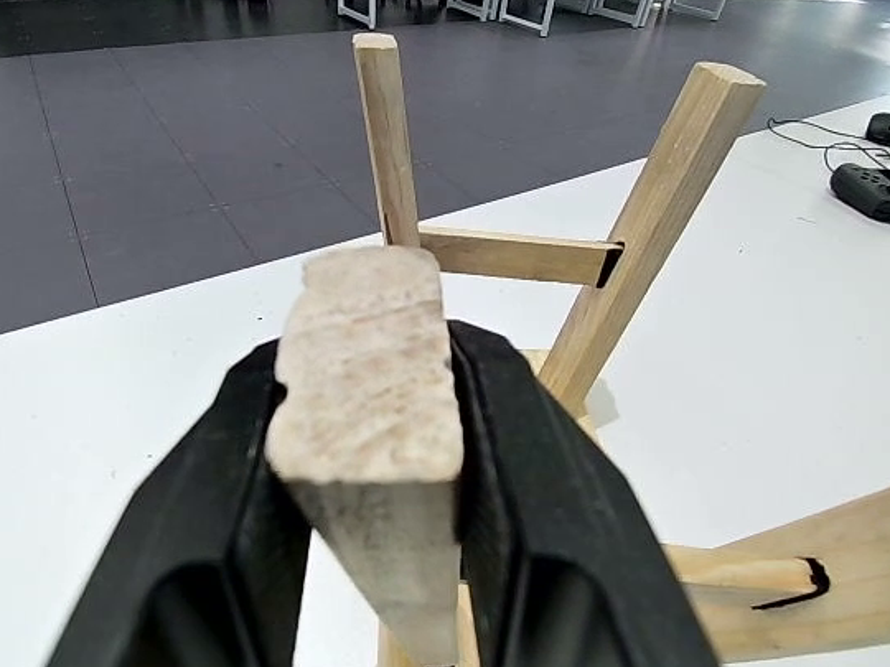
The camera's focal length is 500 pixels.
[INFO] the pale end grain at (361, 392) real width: 2.4 centimeters
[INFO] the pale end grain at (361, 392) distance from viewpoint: 6.5 centimeters
